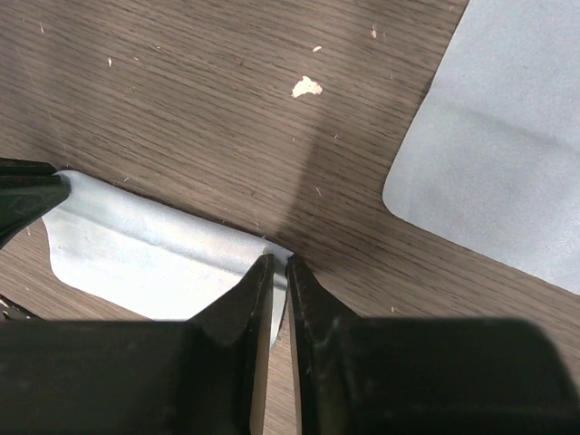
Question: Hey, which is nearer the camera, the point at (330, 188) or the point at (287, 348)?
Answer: The point at (330, 188)

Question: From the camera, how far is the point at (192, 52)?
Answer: Around 13.1 centimeters

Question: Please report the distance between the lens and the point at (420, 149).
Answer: Around 11.9 centimeters

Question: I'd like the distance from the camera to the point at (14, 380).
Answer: Around 3.1 centimeters

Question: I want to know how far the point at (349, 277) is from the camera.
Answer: Around 14.6 centimeters

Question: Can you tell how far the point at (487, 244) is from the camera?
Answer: Around 12.3 centimeters

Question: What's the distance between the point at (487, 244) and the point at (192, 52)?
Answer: Around 12.7 centimeters

